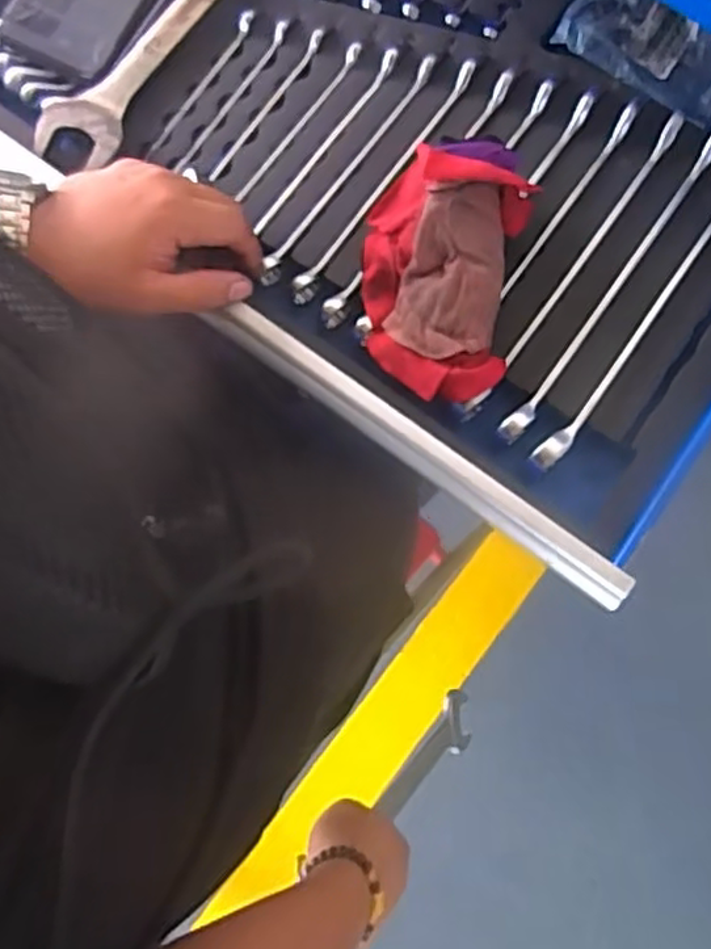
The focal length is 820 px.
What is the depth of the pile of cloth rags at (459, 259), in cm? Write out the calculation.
Endpoints: (472, 139), (425, 400)
Real size ≈ 16.2 cm
Apparent size = √((472 - 425)² + (400 - 139)²) = 265 px
Depth = focal length × real size / apparent size = 820 × 16.2 / 265 = 50.1 cm
